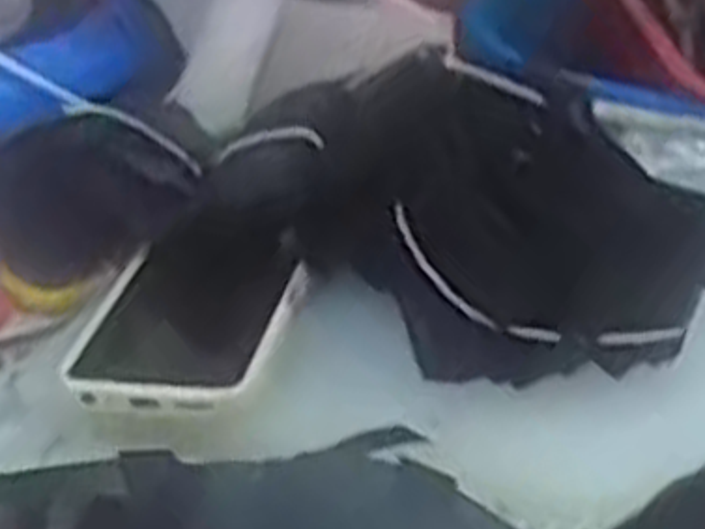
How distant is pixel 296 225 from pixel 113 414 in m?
0.13

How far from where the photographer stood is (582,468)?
0.62 m

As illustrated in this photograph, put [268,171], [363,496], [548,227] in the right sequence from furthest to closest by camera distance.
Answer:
1. [268,171]
2. [548,227]
3. [363,496]

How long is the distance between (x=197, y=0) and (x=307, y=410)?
341 mm

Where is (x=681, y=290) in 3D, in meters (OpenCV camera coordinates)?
(0.134, 0.011, 0.601)

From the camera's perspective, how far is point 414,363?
2.006 feet

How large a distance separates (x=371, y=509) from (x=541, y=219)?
193 millimetres

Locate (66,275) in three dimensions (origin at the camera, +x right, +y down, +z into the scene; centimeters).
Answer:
(-13.1, 0.5, 69.6)

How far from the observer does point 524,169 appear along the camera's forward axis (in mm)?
598

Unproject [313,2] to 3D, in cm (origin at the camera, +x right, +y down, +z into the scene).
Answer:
(-2.2, -14.5, 82.9)

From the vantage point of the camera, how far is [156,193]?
27.12 inches

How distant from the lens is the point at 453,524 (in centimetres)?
44.0

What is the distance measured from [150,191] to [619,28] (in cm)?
94.8

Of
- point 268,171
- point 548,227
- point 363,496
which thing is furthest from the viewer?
point 268,171

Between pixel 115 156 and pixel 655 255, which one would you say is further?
pixel 115 156

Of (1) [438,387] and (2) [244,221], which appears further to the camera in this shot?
(2) [244,221]

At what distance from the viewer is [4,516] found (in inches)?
17.23

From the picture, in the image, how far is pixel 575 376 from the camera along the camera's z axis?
61.4 cm

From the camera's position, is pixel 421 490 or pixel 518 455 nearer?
pixel 421 490

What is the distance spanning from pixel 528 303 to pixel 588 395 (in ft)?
0.18

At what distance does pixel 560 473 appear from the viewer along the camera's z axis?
2.025 ft

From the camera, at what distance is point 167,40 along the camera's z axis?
874mm

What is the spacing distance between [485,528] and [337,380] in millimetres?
173
